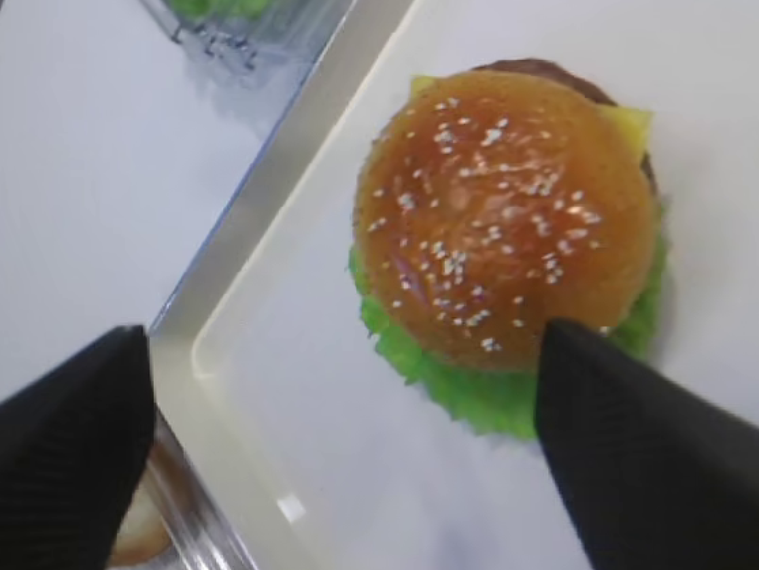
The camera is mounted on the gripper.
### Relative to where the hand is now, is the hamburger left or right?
Right

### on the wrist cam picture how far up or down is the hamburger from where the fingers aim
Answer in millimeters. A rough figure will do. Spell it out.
Up by seven millimetres

